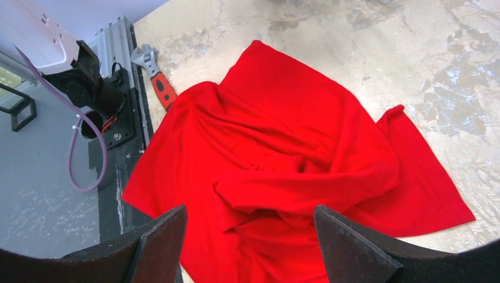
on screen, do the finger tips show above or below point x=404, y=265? Above.
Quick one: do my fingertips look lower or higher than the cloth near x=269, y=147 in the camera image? Lower.
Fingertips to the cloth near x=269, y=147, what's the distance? Approximately 0.253 m.
